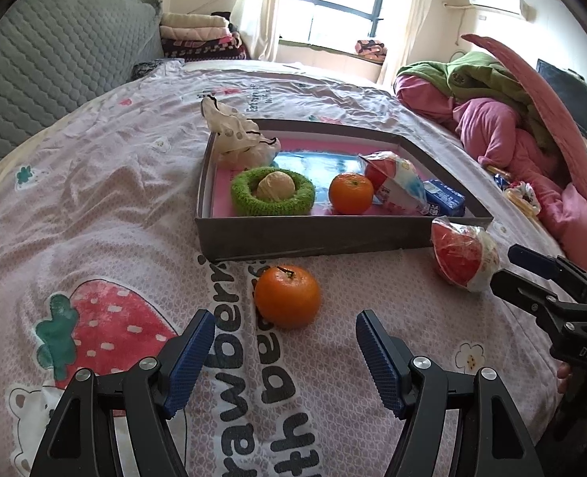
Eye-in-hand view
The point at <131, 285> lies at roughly 12.5 cm from the camera.
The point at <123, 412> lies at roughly 7.6 cm from the camera.
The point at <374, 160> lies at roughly 20.8 cm from the camera.
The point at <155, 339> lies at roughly 10.5 cm from the camera.
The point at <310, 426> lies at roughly 9.7 cm from the camera.
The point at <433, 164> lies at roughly 30.8 cm from the camera.
